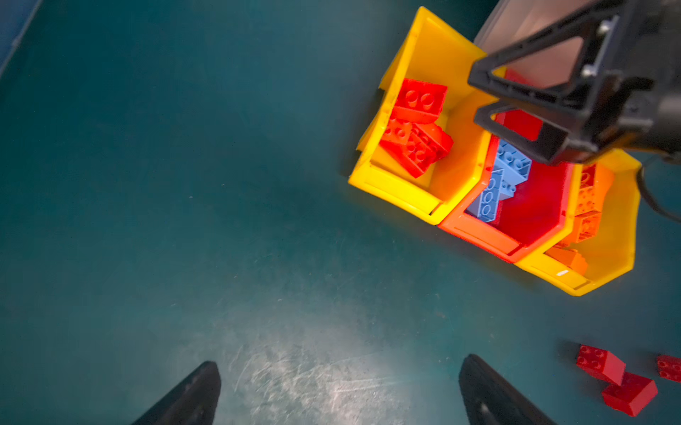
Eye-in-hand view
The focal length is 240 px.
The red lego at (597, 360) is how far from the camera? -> 13.2 inches
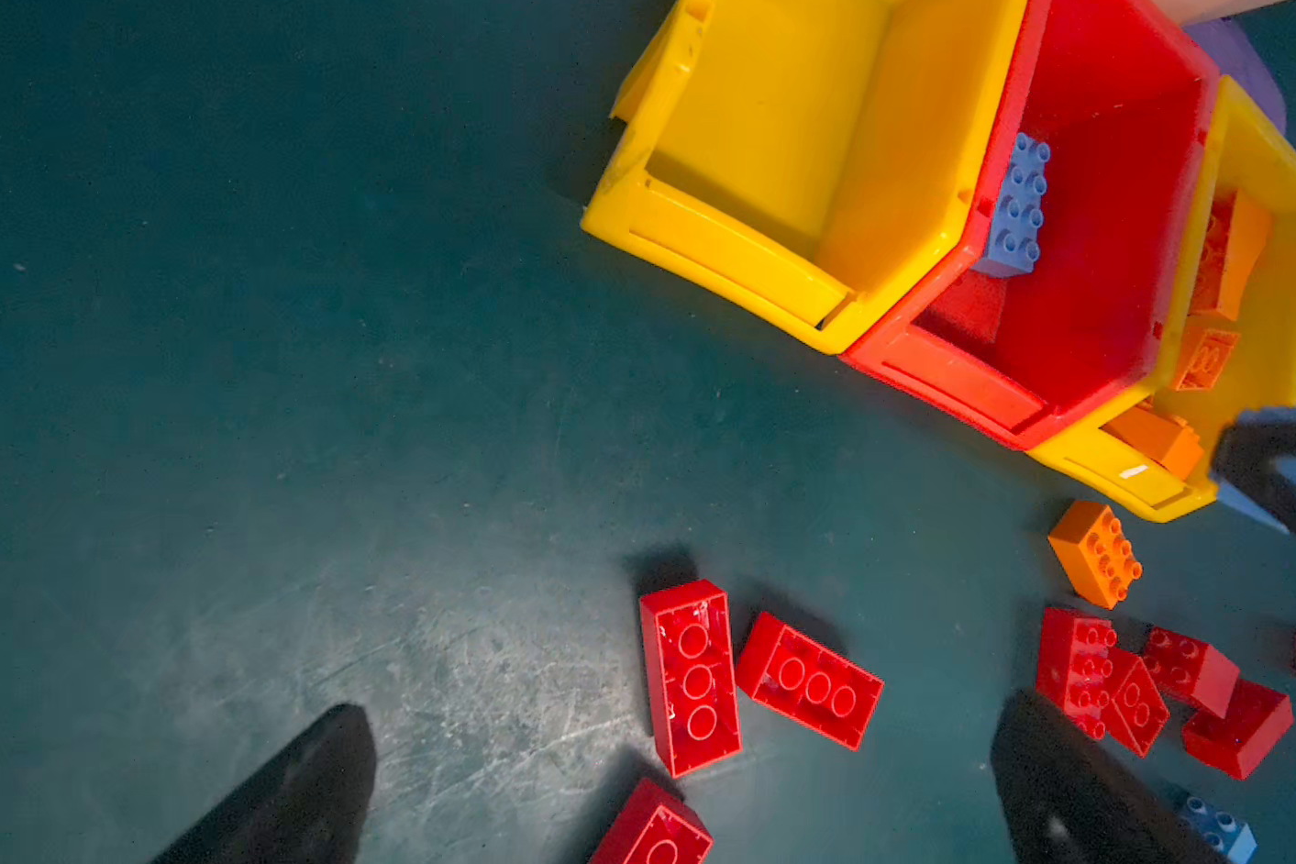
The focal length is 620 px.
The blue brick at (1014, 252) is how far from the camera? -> 12.2 inches
